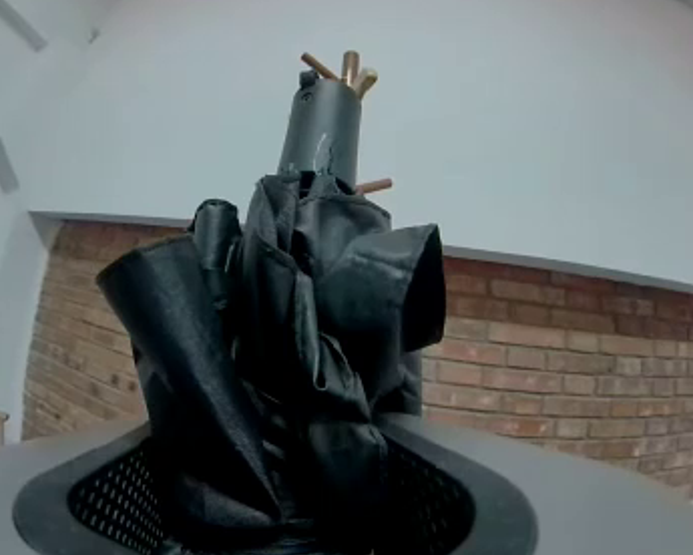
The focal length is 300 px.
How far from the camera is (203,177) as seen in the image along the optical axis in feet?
2.405

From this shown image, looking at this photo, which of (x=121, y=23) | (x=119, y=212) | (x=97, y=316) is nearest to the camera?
(x=119, y=212)

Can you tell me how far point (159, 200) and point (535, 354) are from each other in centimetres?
110.1

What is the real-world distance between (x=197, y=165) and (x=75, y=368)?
0.828m

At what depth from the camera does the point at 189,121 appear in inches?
30.28

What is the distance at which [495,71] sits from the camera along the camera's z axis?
2.532ft

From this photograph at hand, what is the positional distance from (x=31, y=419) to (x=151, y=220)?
976mm

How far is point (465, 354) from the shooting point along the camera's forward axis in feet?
2.528

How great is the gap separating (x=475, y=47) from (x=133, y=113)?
1.142 meters

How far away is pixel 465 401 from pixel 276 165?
0.765m

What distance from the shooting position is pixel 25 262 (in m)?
0.764

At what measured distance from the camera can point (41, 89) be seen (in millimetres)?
713

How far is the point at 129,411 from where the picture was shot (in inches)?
29.61

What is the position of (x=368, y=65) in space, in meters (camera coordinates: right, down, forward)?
(0.086, -0.614, 0.784)

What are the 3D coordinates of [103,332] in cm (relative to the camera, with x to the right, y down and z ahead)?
(-79.0, 19.8, 80.1)

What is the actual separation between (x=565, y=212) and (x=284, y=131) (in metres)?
0.746

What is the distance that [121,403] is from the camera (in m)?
0.757

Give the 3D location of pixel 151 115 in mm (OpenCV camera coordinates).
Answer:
(-620, -534, 782)

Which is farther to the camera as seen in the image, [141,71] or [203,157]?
[141,71]

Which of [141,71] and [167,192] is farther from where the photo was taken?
[141,71]

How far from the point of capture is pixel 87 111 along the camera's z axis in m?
0.806

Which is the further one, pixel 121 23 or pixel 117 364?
pixel 121 23

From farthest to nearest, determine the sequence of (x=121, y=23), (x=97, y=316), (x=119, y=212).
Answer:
(x=121, y=23)
(x=97, y=316)
(x=119, y=212)
